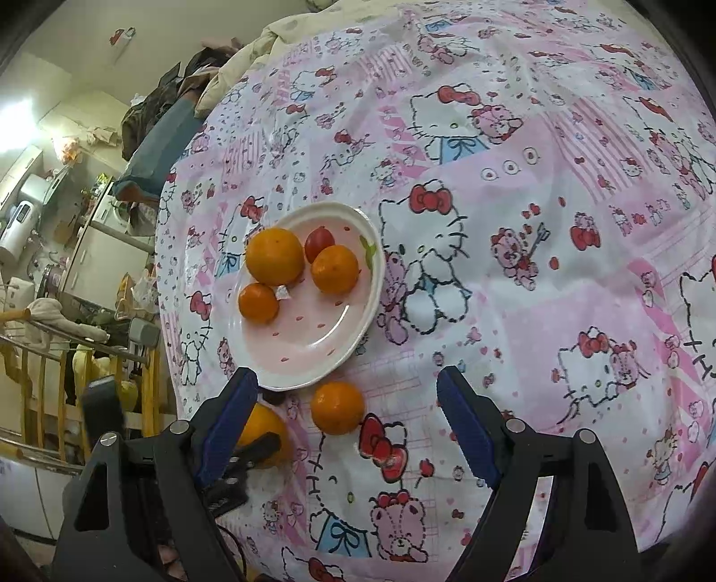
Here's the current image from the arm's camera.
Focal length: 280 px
[request] Which one is more in the foreground, the spot at [128, 303] or the small orange seen at [336, 408]?
[reply] small orange seen at [336, 408]
[request] Compare the depth of the spot at [123, 399] and the spot at [574, 248]; which is closer to the camera?
[reply] spot at [574, 248]
[request] From the camera's point of view, which is nearer: the spot at [239, 121] or the spot at [404, 346]?
[reply] spot at [404, 346]
